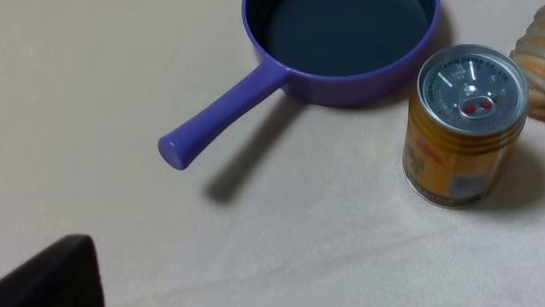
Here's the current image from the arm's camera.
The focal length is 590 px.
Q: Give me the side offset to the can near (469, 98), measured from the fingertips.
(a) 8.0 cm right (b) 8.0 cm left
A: (a) 8.0 cm right
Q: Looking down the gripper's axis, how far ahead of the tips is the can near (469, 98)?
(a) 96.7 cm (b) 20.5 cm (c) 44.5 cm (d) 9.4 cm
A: (b) 20.5 cm
